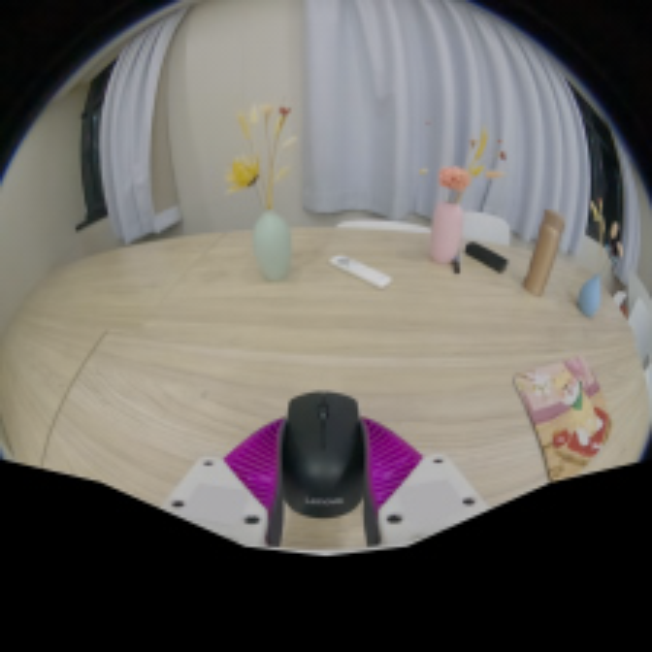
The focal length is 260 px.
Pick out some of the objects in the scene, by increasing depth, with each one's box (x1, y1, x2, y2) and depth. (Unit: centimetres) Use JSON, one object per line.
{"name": "yellow flower", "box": [227, 157, 259, 195], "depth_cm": 34.7}
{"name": "pink flower", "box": [440, 166, 472, 192], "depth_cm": 38.3}
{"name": "green vase", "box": [253, 210, 291, 279], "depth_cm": 42.0}
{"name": "pink vase", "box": [431, 204, 463, 265], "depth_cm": 50.2}
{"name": "white remote control", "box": [332, 256, 390, 288], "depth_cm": 52.4}
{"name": "black rectangular object", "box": [466, 242, 506, 274], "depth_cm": 53.6}
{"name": "white chair", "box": [463, 212, 512, 244], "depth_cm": 97.8}

